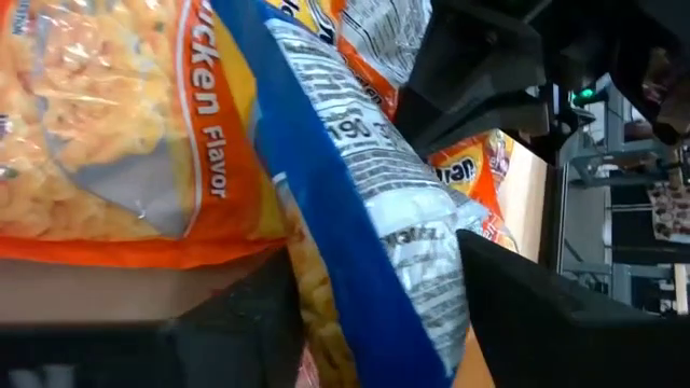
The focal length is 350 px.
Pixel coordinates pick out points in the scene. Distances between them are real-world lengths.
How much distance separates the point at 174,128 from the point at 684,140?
0.199 m

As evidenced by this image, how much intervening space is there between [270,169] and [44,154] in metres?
0.057

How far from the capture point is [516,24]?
12.8cm

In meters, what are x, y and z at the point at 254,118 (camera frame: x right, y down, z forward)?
(-0.024, -0.021, 0.094)

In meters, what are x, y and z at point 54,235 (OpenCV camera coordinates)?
(-0.079, 0.011, 0.094)

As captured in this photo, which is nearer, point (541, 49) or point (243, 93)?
point (243, 93)

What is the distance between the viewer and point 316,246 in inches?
3.27

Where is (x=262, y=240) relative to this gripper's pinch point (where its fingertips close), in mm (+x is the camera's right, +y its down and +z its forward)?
(-42, -1, 23)

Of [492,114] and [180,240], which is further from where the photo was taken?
[492,114]

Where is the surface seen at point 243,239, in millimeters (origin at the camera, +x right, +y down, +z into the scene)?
(-38, 17, 128)

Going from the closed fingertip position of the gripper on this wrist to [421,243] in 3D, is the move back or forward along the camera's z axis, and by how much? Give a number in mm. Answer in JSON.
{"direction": "back", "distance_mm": 27}

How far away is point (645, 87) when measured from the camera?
14.5 cm

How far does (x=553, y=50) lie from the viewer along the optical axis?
147 millimetres

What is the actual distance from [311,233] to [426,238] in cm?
2.8

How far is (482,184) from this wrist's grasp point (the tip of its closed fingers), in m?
0.152

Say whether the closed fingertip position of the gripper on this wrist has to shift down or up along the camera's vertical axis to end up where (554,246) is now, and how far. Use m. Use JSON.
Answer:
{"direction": "down", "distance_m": 0.041}

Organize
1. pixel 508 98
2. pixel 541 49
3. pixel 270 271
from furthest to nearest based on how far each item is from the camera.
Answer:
pixel 508 98, pixel 541 49, pixel 270 271

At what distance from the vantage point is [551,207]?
0.428m

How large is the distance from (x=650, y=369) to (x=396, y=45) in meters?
0.187

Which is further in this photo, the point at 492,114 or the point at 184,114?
the point at 492,114

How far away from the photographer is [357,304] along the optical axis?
79mm

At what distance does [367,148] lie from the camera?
88 mm

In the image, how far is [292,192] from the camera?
0.087 m

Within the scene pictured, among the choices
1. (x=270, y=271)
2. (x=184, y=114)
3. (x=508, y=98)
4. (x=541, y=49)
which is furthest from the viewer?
(x=508, y=98)

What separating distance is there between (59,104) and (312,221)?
0.235 feet

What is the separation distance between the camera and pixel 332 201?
0.269 feet

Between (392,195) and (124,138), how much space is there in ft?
0.247
